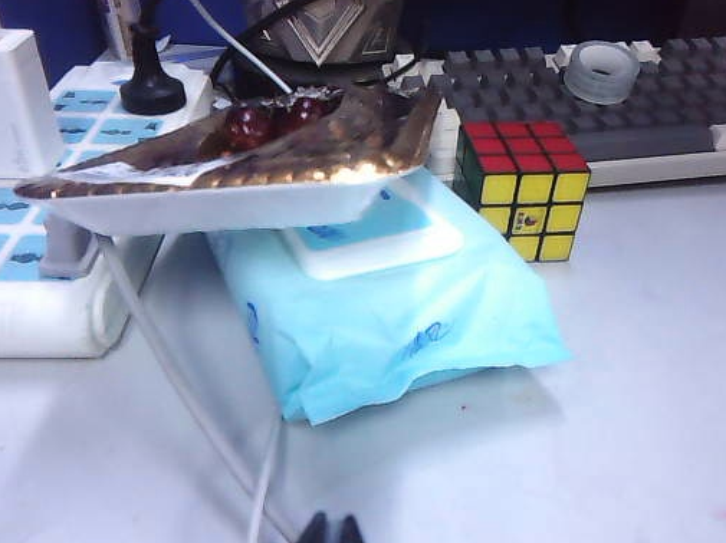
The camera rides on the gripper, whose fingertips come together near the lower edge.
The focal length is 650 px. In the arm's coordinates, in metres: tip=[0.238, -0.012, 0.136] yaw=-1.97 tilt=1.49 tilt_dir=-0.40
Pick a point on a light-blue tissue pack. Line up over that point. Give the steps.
Light-blue tissue pack: at (348, 344)
Spot straight below the gripper: below the picture
Offset right in the picture ~ -0.009 m
Offset up in the picture ~ 0.125 m
Picture right, in the arm's axes = (cos(yaw), sin(yaw)) = (cos(-1.97), sin(-1.97)) = (-0.389, -0.921)
Picture up, in the arm's axes = (-sin(yaw), cos(yaw)) = (0.921, -0.389)
Move = offset right * picture right + offset up * picture up = -0.009 * (-0.389, -0.921) + 0.125 * (0.921, -0.389) = (0.119, -0.040) m
Target = tip + move = (0.238, -0.012) + (0.119, -0.040) = (0.357, -0.052) m
Length of the move = sqrt(0.119**2 + (-0.040)**2) = 0.126 m
Lined up to begin with (within 0.02 m)? 0.126 >= 0.02, so no
